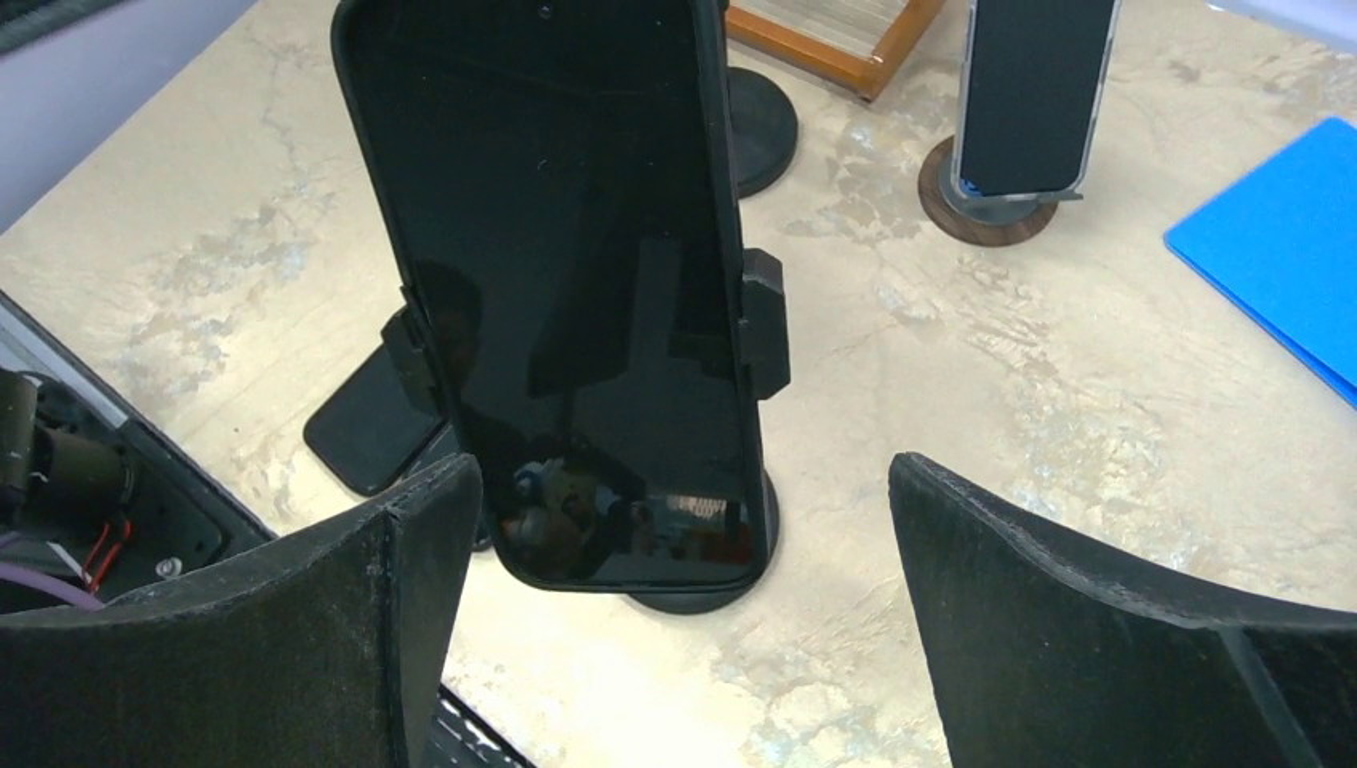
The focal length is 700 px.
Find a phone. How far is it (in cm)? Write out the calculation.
Position in the image: (1039, 40)
Edge pixels: (964, 89), (1097, 104)
Size in the image = sqrt((1097 - 964)^2 + (104 - 89)^2) = 134 px
Actual size: about 7.5 cm
Distance from the camera = focal length * actual size / size in the image = 700 * 7.5 / 134 = 39.2 cm
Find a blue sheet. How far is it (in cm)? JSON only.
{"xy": [1264, 240], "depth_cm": 44.3}
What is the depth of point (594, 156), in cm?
13.5
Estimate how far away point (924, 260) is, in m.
0.467
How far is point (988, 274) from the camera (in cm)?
45.9
